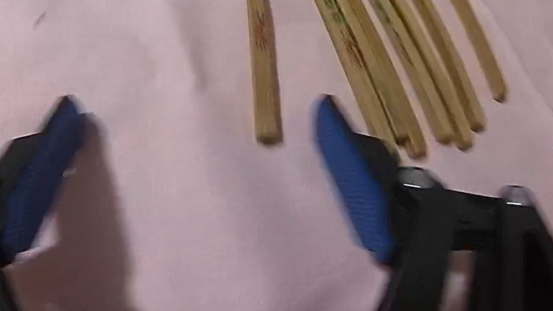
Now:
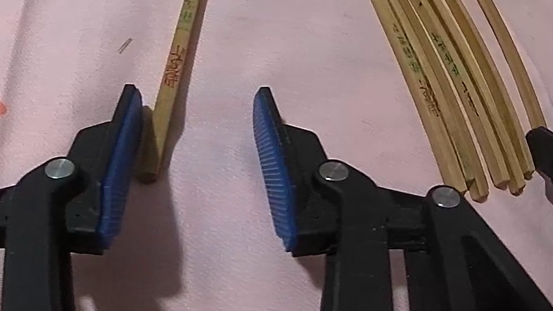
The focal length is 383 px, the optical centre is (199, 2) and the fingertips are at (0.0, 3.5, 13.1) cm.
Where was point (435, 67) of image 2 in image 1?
[360, 16]
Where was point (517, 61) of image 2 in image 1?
[463, 4]
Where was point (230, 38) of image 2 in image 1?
[142, 4]
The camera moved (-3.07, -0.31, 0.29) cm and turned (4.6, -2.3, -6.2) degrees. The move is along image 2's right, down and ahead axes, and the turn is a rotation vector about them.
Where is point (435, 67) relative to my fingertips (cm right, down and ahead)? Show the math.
In image 1: (360, 16)
Lens distortion: too large to triangulate
Depth ≈ 14.5 cm
Right of the camera ≈ 10.5 cm
Down from the camera ≈ 2.9 cm
From the fingertips = (right, down, depth) − fingertips = (10.5, 2.9, 14.5) − (0.0, 3.5, 13.1) = (10.5, -0.6, 1.4) cm
Is that point where the fingertips would close? no
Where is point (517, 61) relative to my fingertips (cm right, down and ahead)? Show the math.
In image 1: (463, 4)
Lens distortion: too large to triangulate
Depth ≈ 14.9 cm
Right of the camera ≈ 16.9 cm
Down from the camera ≈ 3.1 cm
From the fingertips = (right, down, depth) − fingertips = (16.9, 3.1, 14.9) − (0.0, 3.5, 13.1) = (16.9, -0.4, 1.8) cm
Is that point where the fingertips would close? no
